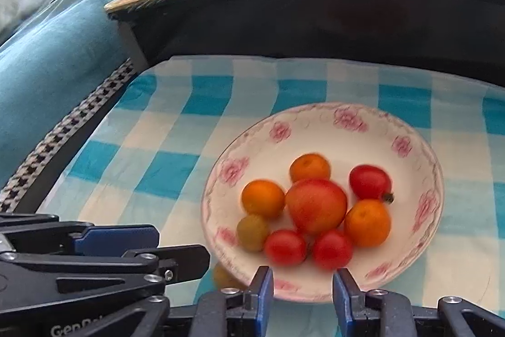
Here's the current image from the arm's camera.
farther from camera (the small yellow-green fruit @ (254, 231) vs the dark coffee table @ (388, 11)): dark coffee table
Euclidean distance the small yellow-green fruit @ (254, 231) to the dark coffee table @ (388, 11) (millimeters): 231
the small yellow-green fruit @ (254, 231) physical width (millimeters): 23
